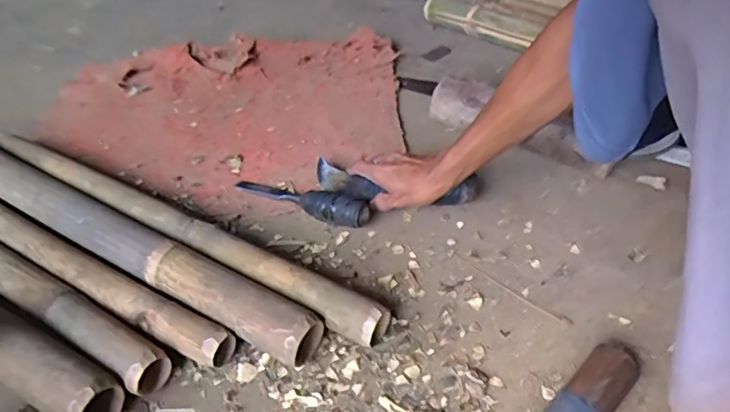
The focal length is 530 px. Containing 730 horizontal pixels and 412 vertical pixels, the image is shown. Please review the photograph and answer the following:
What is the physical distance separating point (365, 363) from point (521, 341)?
0.502 ft

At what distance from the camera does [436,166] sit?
0.57m

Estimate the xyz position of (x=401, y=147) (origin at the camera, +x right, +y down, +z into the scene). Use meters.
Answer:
(0.051, -0.083, 0.751)

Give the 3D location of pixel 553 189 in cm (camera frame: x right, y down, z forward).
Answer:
(23.3, -2.0, 66.5)

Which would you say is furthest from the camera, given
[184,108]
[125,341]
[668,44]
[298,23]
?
[298,23]

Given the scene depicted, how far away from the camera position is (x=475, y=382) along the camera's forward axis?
494 mm

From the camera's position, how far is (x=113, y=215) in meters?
0.62

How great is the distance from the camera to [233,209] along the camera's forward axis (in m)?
0.68

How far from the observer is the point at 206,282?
20.95 inches

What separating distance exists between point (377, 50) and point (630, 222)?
1.639ft

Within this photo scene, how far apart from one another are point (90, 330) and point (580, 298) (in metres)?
0.49

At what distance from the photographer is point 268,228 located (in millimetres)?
661

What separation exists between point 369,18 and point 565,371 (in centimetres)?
75.4

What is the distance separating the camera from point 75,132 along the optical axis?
0.84 m

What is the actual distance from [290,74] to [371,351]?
526mm

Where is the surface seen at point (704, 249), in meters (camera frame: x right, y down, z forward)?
(0.140, 0.018, 0.223)

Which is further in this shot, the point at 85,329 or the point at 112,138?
the point at 112,138

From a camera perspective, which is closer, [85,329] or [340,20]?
[85,329]

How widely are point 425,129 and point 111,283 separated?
1.495ft

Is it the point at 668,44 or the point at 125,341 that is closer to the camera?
the point at 668,44

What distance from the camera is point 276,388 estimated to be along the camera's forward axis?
0.51 metres

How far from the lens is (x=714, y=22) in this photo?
165mm

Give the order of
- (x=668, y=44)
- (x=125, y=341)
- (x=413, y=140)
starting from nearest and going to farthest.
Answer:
(x=668, y=44) → (x=125, y=341) → (x=413, y=140)
